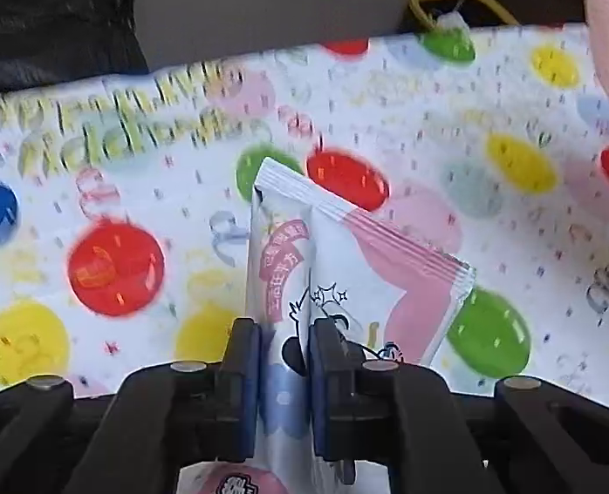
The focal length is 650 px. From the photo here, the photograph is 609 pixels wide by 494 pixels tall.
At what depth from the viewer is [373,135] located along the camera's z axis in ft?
1.196

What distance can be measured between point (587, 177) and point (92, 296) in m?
0.295

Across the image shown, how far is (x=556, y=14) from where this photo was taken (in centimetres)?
194.2

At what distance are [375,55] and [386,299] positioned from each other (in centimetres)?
26.5

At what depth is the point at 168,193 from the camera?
1.031 ft

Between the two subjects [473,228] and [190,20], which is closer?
[473,228]

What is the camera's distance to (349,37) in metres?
1.374

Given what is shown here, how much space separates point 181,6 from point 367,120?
0.852m

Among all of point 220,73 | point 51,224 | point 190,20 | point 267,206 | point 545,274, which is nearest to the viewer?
point 267,206

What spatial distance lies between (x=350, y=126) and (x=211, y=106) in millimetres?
79

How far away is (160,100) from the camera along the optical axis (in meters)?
0.351

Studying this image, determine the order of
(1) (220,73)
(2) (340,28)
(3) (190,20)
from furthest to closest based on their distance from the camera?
(2) (340,28) → (3) (190,20) → (1) (220,73)

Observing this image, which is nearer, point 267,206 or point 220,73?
point 267,206

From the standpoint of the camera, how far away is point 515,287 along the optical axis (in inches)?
12.61

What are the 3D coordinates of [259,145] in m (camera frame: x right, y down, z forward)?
(-0.024, -0.053, 0.343)

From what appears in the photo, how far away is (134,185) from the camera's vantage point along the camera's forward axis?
0.314 meters

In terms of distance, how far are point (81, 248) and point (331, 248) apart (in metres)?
0.154

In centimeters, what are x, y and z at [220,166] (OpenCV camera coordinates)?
(-4.3, -4.1, 32.9)

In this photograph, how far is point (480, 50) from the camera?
1.427ft

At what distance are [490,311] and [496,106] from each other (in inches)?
6.12

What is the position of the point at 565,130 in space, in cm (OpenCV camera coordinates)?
(17.3, -7.4, 40.3)

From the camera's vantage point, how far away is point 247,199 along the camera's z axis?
320 millimetres

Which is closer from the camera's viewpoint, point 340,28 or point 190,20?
point 190,20
